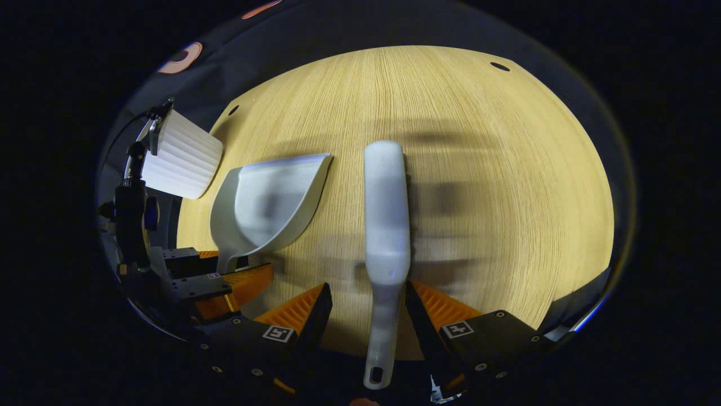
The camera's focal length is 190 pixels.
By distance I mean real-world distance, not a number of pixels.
Straight-line distance, point 435,202 to point 476,189: 5 cm.
From where the picture was taken, point 437,241 is about 15 cm away.
When point 435,202 and point 373,117 are compared by camera distance, the farther is point 373,117.
Point 476,189 is at a depth of 15 cm.
The distance from the camera to point 319,118 is 22 cm.
